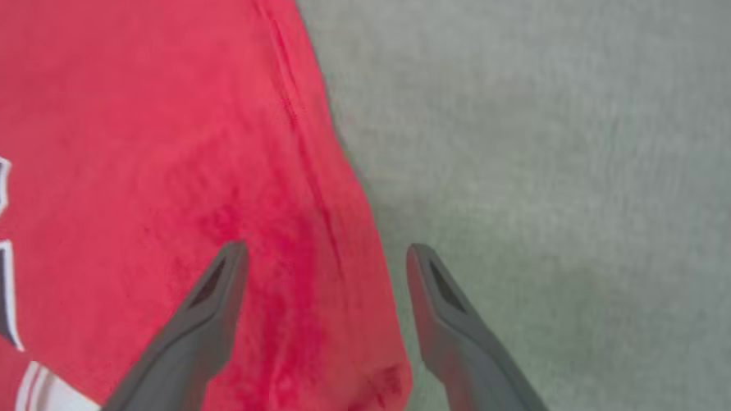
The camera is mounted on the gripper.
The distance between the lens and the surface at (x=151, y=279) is 0.159 m.
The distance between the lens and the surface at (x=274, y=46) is 0.171 m.
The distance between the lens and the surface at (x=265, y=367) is 0.152 m.
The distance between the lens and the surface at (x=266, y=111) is 0.162 m.
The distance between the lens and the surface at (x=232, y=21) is 0.176 m.
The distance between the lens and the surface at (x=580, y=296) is 0.161 m.
